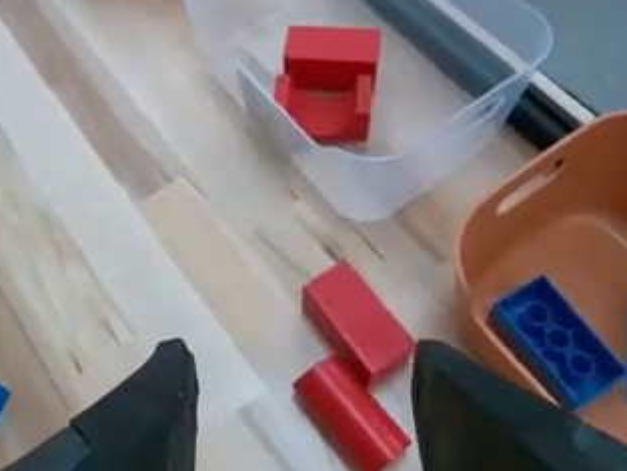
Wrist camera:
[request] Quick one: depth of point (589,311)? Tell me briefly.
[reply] Depth: 374mm.
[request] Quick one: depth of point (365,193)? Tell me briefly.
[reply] Depth: 372mm.
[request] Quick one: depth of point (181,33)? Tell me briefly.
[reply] Depth: 481mm.
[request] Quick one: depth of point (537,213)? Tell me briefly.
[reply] Depth: 375mm.
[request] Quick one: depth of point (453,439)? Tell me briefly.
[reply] Depth: 87mm.
